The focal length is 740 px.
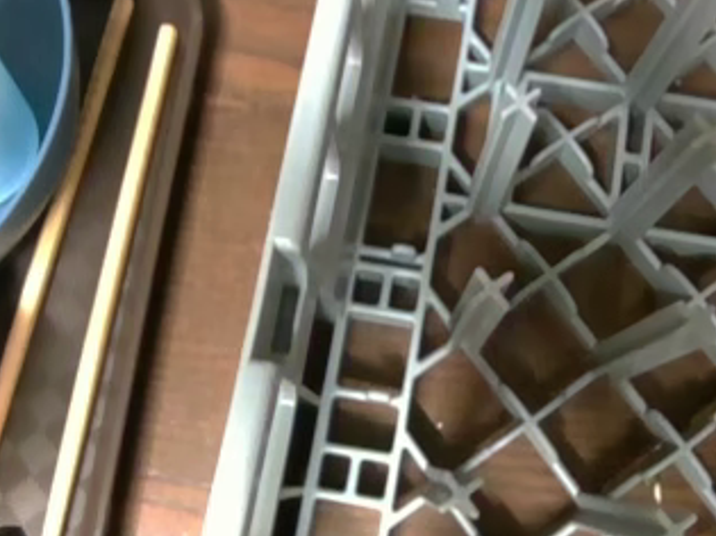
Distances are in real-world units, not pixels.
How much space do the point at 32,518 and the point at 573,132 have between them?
24.4 cm

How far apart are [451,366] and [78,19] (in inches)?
8.35

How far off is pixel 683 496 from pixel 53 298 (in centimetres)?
24.6

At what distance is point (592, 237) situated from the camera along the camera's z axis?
0.28 metres

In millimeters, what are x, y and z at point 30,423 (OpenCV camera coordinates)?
(-121, 58, 273)

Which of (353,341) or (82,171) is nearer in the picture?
(353,341)

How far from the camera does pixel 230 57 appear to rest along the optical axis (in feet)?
1.03

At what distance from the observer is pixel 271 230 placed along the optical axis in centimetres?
18.8

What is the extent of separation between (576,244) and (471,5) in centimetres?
10.5

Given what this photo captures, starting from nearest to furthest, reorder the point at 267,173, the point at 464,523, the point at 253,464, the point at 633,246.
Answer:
1. the point at 253,464
2. the point at 464,523
3. the point at 633,246
4. the point at 267,173

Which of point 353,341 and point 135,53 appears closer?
point 353,341

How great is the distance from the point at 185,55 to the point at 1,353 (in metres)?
0.14

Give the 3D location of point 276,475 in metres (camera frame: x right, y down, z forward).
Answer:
(-0.022, 0.057, 0.201)

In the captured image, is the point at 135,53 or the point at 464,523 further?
the point at 135,53

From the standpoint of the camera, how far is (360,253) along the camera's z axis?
27.4cm

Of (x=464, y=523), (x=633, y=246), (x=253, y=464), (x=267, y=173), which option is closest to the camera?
(x=253, y=464)

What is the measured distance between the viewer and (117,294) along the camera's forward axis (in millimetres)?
284

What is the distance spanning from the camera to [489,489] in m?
0.26

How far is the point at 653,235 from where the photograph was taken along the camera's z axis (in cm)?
27.3

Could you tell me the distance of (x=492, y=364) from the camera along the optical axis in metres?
0.28

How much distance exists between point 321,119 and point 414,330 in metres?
0.10

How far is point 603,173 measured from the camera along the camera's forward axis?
28.6 centimetres

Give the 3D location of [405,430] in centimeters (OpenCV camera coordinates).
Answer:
(1.7, 5.7, 25.7)
